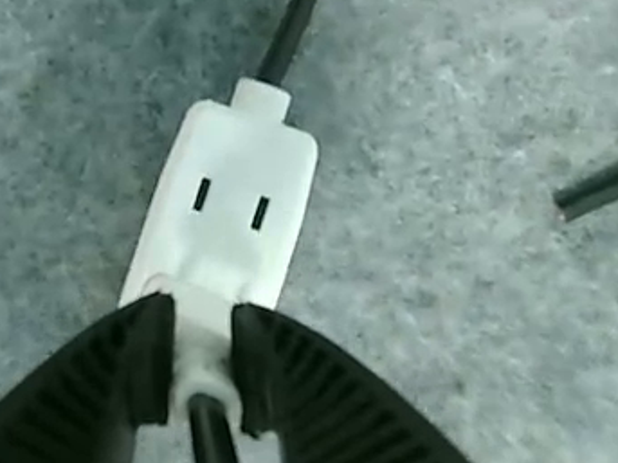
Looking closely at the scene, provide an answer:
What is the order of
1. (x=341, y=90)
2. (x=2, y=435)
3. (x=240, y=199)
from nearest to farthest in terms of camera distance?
(x=2, y=435) → (x=240, y=199) → (x=341, y=90)

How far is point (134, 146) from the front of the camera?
17.3 centimetres

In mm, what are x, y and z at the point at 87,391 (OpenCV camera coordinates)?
(-28, 20, 102)

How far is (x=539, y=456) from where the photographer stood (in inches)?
7.24

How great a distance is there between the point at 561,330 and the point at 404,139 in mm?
54

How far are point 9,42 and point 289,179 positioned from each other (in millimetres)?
68

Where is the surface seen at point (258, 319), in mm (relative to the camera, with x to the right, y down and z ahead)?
(-8, 13, 124)

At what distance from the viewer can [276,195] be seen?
0.158m

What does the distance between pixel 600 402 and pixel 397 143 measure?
0.072 m

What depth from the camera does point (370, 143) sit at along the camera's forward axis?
179 mm

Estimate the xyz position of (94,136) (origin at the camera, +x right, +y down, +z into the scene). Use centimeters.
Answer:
(-4.6, -2.0, 17.2)

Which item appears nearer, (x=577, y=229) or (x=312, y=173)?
(x=312, y=173)

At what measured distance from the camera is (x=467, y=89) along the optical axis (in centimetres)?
18.1

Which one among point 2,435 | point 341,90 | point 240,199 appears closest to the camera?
point 2,435

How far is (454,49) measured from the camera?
18.0cm

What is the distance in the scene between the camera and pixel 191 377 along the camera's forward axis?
0.121 meters

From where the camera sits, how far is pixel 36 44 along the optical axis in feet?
0.556

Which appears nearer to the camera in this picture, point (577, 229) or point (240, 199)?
point (240, 199)

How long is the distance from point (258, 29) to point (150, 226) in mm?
51

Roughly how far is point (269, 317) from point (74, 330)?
2.57 inches

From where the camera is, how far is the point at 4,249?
170 mm

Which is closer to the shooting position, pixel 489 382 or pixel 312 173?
pixel 312 173

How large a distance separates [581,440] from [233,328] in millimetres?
97
